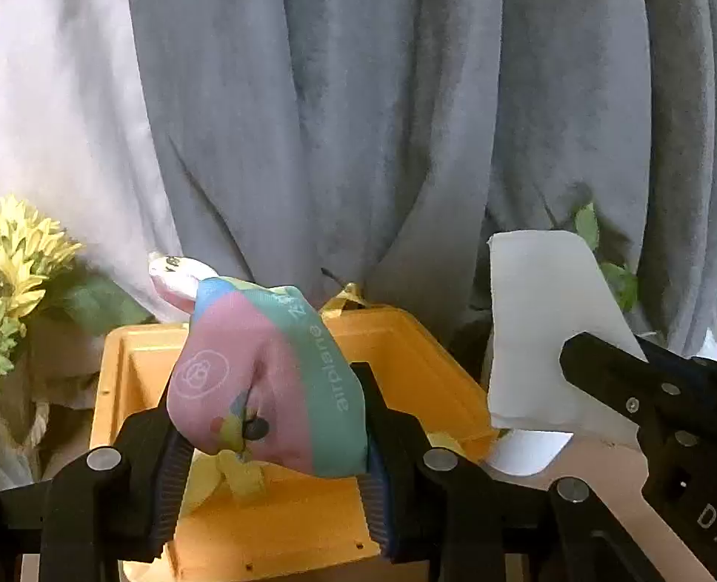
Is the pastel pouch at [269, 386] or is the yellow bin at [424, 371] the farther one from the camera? yellow bin
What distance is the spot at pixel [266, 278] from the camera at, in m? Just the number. 0.443
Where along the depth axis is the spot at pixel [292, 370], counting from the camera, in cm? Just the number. 8.0
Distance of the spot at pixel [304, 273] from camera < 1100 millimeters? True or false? true
